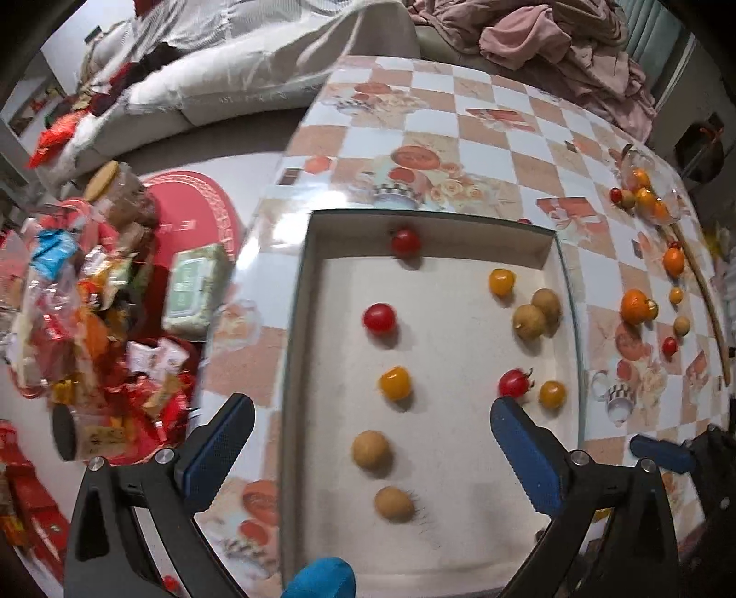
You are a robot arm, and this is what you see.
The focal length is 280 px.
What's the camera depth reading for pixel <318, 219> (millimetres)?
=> Somewhere near 212 mm.
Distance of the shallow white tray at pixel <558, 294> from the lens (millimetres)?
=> 198 mm from the camera.
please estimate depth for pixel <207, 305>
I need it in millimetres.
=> Roughly 372 mm from the viewpoint.
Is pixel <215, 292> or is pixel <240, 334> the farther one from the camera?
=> Looks like pixel <215, 292>.
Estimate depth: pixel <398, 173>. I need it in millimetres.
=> Somewhere near 260 mm.
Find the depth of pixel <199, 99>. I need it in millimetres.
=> It's about 753 mm away.
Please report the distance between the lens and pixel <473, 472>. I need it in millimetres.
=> Looks like 173 mm.
